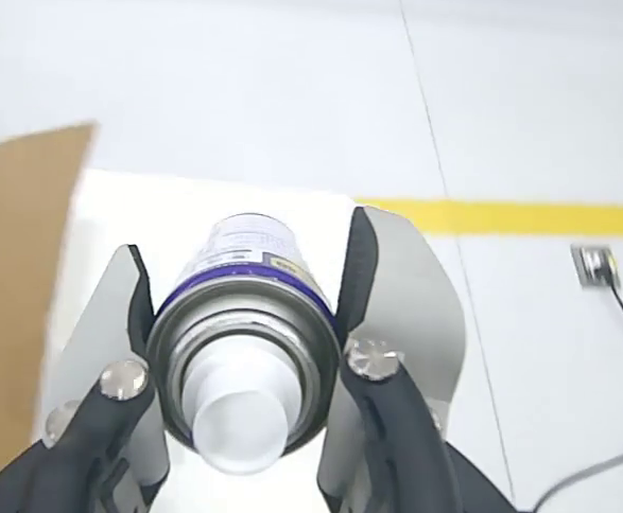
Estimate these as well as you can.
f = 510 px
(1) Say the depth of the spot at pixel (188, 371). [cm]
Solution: 10.0cm
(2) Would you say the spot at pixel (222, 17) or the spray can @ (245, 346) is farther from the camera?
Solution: the spot at pixel (222, 17)
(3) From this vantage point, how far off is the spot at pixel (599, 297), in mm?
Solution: 1316mm
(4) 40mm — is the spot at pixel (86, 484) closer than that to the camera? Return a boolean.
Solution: false
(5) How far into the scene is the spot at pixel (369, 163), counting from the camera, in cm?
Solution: 129.5cm
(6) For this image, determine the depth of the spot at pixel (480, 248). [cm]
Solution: 128.0cm
